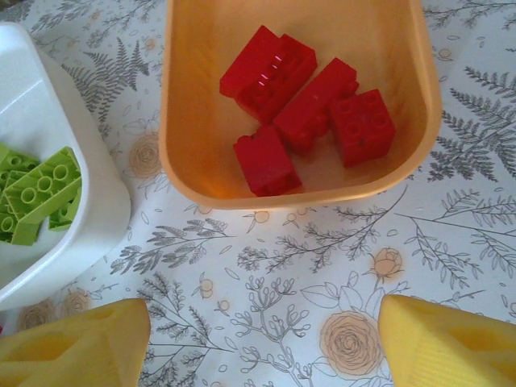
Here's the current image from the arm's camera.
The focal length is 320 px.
Operator: Suppose the white tub located at x=76, y=234 gets bumped leftward in the photo. Does that move it toward the centre?
Robot: no
Operator: Splitting the photo down the middle, which half would be safe to throw away if the part of the white tub located at x=76, y=234 is needed, left or right?
Robot: right
